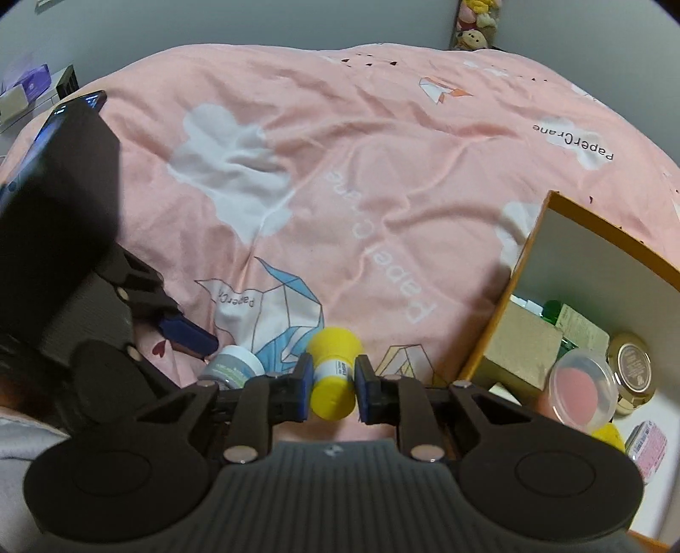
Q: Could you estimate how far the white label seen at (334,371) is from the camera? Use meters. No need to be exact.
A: 0.13 meters.
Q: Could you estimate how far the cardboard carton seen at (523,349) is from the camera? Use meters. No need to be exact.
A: 0.20 meters.
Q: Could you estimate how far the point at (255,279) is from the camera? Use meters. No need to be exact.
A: 0.24 meters.
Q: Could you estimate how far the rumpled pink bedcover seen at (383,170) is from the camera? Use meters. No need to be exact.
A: 0.30 meters.
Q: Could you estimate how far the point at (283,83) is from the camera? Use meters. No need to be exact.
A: 0.29 meters.
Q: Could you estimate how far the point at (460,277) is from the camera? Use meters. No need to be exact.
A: 0.26 meters.
